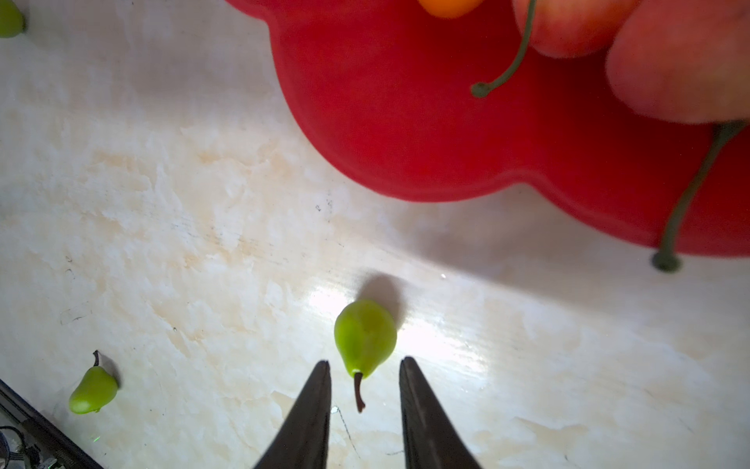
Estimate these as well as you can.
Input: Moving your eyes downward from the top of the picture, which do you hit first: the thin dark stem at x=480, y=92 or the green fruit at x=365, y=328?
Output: The thin dark stem.
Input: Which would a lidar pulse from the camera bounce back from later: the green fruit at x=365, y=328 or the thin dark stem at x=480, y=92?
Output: The green fruit.
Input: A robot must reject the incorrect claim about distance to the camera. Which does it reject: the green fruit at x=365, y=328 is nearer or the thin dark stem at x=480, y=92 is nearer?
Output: The green fruit is nearer.
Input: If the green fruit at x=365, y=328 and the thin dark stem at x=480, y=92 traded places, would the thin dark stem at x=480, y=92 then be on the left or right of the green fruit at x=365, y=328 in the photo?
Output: Left.
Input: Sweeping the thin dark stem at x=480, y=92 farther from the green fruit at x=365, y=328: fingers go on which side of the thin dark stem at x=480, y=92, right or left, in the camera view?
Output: Left.
